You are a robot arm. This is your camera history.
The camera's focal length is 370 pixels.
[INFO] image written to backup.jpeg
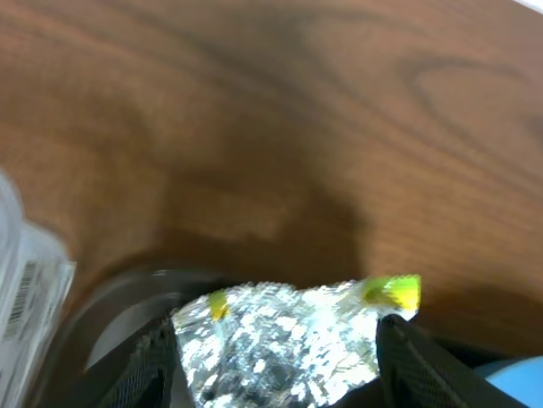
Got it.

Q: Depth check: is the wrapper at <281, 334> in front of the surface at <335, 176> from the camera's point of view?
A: yes
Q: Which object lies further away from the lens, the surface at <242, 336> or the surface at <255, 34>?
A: the surface at <255, 34>
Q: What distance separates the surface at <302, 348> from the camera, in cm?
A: around 14.8 cm
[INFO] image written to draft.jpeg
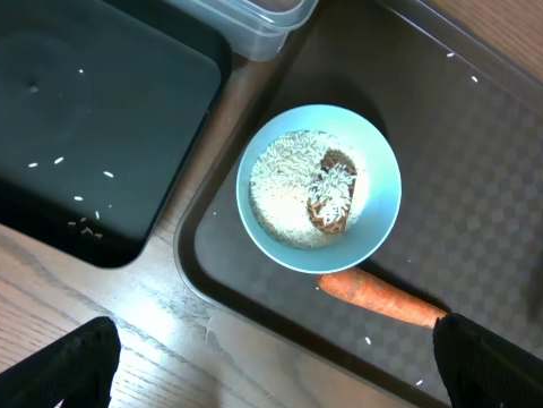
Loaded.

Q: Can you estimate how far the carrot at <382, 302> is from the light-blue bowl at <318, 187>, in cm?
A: around 10.6 cm
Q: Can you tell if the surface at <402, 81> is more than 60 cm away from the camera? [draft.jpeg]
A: no
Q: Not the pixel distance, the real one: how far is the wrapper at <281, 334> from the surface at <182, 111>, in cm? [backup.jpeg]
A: around 12.4 cm
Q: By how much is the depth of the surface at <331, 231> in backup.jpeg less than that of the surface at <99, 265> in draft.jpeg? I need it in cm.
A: 5.7 cm
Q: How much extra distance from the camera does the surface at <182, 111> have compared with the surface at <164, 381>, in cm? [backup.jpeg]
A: around 11.1 cm
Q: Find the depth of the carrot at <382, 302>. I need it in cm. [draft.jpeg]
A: around 29.3 cm
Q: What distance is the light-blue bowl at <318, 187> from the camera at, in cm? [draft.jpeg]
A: around 28.3 cm
